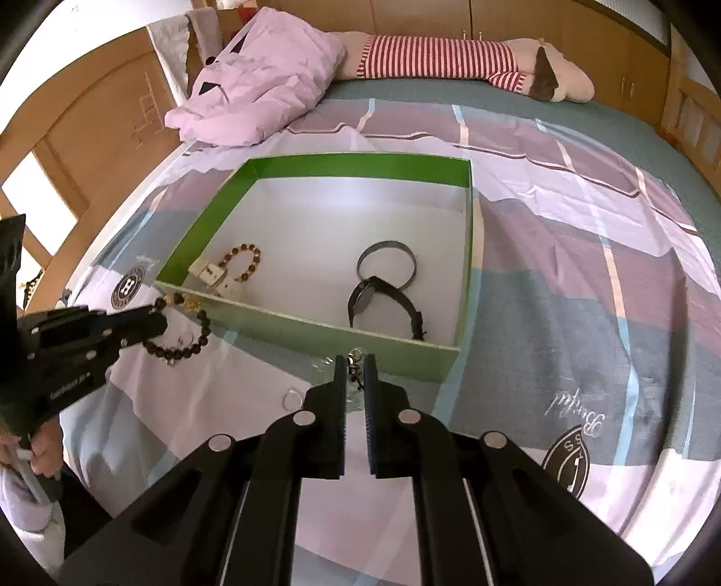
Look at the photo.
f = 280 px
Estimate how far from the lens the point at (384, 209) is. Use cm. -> 31.5
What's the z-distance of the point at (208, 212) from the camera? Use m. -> 0.273
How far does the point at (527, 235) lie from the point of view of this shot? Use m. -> 0.250
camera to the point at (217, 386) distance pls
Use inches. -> 8.9
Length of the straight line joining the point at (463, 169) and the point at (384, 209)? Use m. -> 0.105
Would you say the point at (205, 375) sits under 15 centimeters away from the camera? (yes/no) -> no
